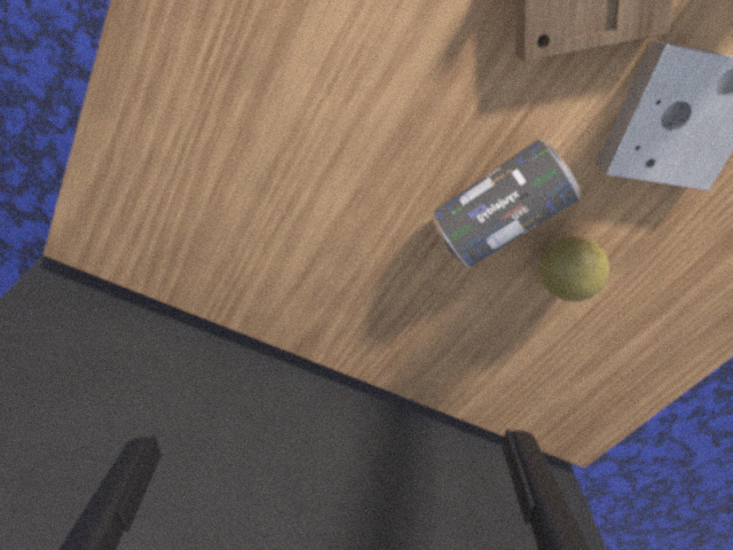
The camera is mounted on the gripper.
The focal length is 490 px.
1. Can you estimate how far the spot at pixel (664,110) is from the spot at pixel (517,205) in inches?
5.9in.
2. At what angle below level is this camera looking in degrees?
56 deg.
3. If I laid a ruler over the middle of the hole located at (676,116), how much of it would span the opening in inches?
1.0in.
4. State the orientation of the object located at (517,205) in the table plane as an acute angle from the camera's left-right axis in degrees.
38 deg.
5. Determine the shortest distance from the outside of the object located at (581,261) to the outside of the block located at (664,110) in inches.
2.6in.
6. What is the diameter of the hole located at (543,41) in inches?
0.4in.
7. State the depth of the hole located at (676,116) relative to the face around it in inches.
0.7in.
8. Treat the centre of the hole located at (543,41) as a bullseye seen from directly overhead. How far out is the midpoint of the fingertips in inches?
6.5in.
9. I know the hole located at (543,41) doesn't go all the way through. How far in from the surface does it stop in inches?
0.5in.
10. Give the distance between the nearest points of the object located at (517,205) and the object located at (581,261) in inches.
1.7in.
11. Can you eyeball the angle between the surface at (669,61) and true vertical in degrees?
90 deg.
